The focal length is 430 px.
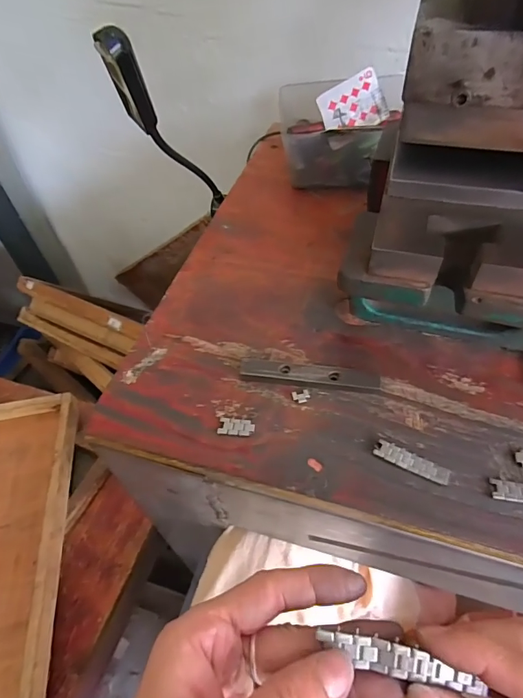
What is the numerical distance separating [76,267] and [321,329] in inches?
32.71

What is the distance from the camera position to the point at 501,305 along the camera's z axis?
0.249 meters

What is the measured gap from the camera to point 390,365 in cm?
32.4

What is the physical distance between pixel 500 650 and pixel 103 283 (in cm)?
104.5

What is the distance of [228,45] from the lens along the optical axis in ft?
1.906

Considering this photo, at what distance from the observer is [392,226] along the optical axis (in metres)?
0.265

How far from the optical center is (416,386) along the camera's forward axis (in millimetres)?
311

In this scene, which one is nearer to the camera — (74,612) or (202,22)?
(74,612)

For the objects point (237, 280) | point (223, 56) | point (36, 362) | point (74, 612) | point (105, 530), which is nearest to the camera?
point (237, 280)

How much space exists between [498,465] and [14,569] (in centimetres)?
45.7

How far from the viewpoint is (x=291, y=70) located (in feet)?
1.862

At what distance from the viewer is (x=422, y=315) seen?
0.334 metres

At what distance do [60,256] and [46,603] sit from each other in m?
0.753

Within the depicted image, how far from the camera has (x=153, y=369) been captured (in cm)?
33.8

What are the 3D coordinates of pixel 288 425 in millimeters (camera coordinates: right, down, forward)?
(19, 53, 297)

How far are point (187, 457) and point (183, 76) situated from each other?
58.6 cm

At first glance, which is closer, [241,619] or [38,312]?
[241,619]

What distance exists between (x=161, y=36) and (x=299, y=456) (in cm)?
61.6

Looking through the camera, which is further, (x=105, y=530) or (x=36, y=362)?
(x=36, y=362)

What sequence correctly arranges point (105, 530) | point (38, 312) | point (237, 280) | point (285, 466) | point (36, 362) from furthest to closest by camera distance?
point (36, 362) → point (38, 312) → point (105, 530) → point (237, 280) → point (285, 466)

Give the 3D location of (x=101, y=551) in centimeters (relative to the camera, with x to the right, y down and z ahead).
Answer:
(-17.5, 22.1, 46.9)

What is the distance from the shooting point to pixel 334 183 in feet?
1.536

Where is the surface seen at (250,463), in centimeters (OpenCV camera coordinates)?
(-0.7, 7.5, 28.0)
